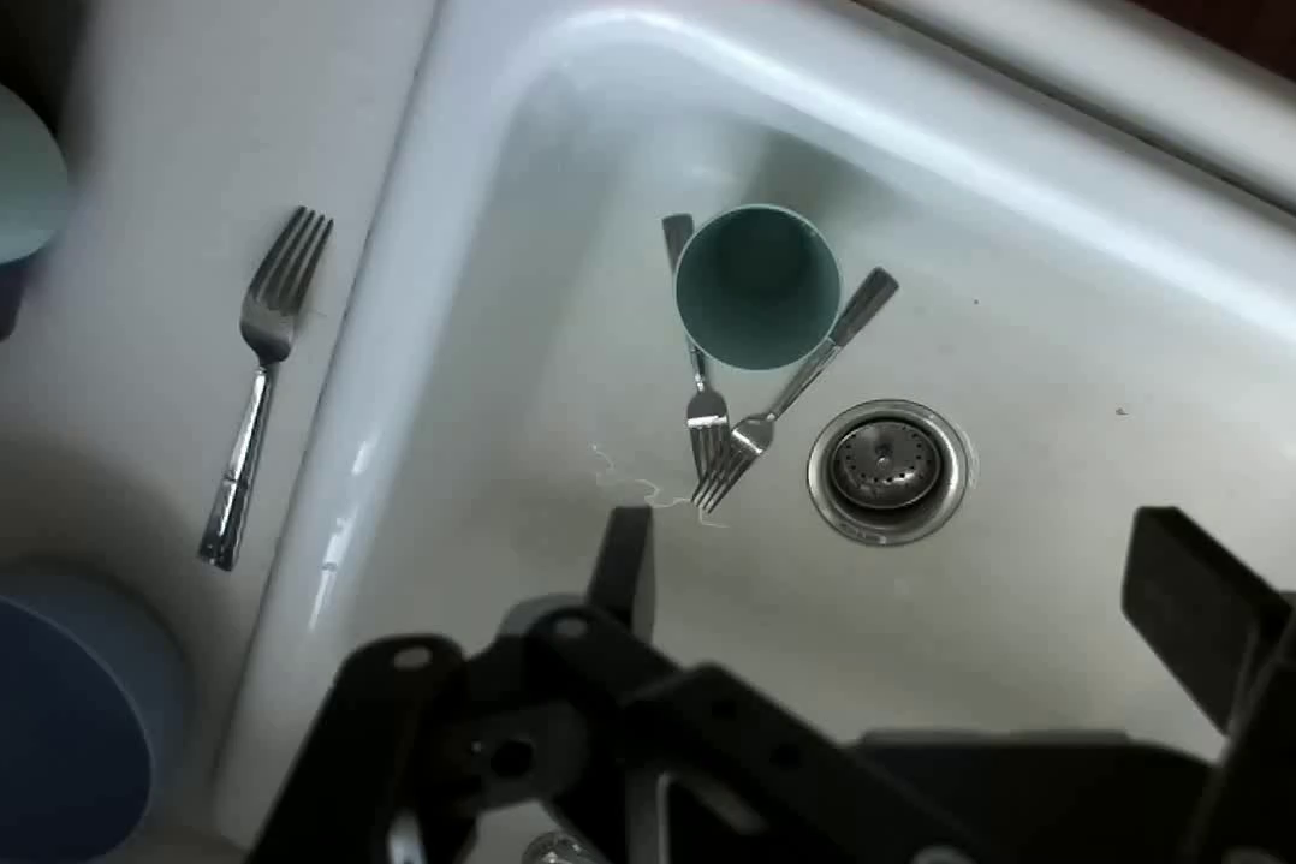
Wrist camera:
Q: distance between the blue bowl at (48,719) and the teal cup at (758,286)?
A) 1636 mm
B) 3002 mm
C) 486 mm
D) 891 mm
A: C
Q: I'm about to grab the drain. How wide is it?
A) 196 mm
B) 117 mm
C) 69 mm
A: B
